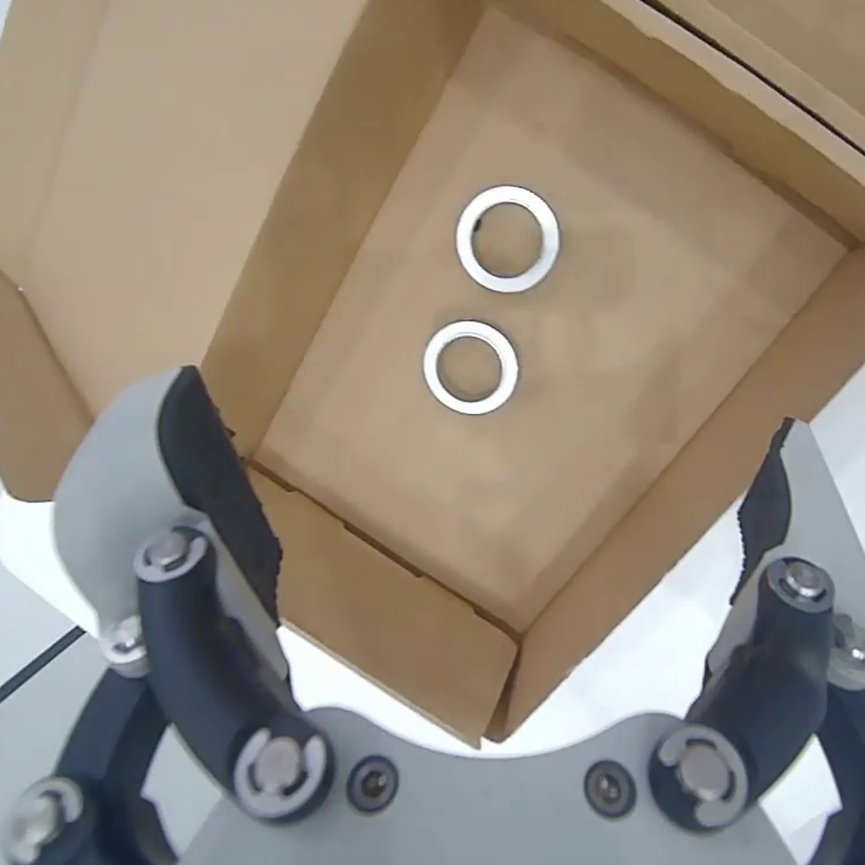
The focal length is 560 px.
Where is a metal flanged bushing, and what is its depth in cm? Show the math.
Location: (491, 196)
Opposite edges: (507, 186), (507, 292)
Size in pixels = 292 - 186 = 106 px
True size: about 4.9 cm
Depth = focal length * true size / size in pixels = 560 * 4.9 / 106 = 25.9 cm
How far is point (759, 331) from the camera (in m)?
0.269
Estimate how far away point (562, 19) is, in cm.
22.9
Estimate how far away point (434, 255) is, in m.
0.288
